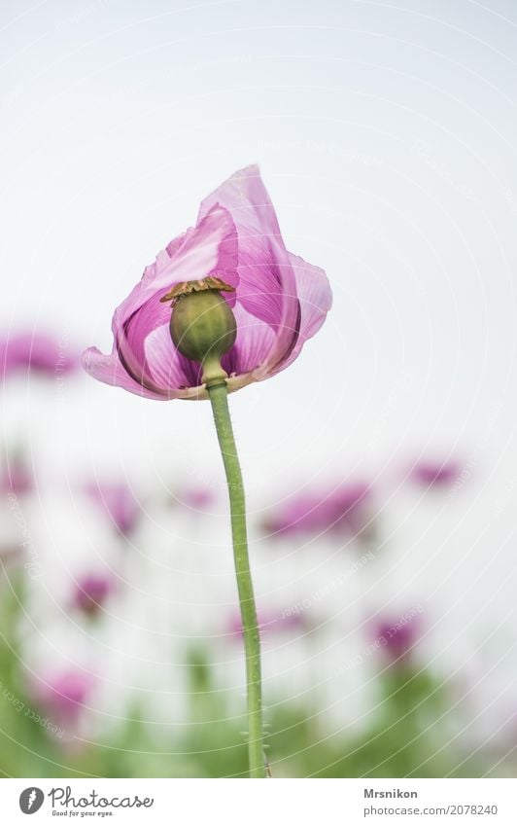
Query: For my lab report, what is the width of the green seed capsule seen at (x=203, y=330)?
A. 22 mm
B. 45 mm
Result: A
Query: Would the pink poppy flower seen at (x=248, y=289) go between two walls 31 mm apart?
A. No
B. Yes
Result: A
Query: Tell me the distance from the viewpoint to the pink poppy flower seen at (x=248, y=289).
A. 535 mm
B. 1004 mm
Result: A
